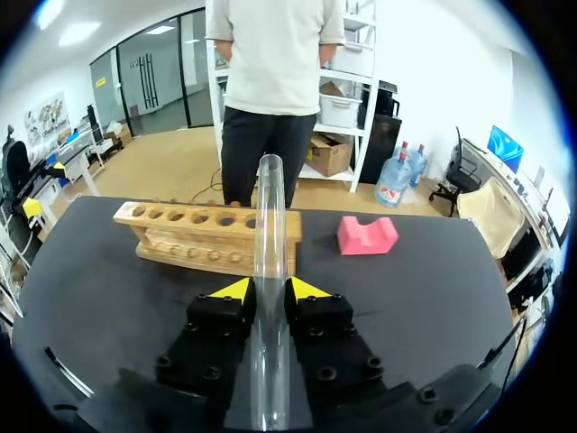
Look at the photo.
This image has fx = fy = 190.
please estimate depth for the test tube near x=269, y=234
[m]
around 0.12 m
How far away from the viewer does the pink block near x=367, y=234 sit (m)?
around 0.25 m
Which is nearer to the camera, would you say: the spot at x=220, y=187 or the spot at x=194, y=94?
the spot at x=220, y=187
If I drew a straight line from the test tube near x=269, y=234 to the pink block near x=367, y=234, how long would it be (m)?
around 0.19 m
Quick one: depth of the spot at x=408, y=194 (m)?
around 1.56 m
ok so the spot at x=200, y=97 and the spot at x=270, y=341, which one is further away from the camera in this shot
the spot at x=200, y=97
